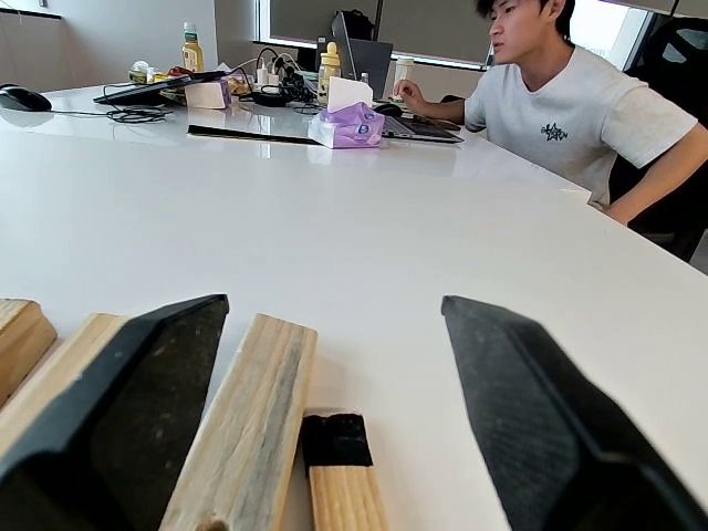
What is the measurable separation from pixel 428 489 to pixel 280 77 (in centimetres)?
136.5

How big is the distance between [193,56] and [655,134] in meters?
1.182

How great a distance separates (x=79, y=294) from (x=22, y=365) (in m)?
0.063

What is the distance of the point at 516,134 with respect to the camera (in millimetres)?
881

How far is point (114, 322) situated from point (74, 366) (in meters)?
0.027

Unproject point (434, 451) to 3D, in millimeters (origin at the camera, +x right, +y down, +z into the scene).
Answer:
(36, 70, 142)

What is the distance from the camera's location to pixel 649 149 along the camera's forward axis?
2.255 ft

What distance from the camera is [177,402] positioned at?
74 millimetres

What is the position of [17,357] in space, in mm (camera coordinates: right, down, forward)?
(-143, 31, 143)

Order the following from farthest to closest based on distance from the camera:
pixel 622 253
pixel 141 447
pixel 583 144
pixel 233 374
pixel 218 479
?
pixel 583 144
pixel 622 253
pixel 233 374
pixel 218 479
pixel 141 447

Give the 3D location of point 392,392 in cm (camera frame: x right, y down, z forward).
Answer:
(2.1, 5.3, 16.5)

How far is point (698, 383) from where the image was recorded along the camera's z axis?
19.2 cm

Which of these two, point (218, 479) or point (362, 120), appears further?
point (362, 120)

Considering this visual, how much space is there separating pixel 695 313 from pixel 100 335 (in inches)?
15.51

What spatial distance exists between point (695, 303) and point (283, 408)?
13.42 inches

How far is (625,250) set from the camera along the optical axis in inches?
13.78

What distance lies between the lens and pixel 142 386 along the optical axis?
0.062 metres

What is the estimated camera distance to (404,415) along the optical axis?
15.5cm

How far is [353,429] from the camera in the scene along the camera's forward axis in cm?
13.1

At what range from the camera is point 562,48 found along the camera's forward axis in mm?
777

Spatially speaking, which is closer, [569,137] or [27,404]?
[27,404]

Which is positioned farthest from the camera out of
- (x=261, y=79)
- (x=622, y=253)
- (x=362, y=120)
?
(x=261, y=79)

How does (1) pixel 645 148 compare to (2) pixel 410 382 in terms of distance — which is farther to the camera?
(1) pixel 645 148
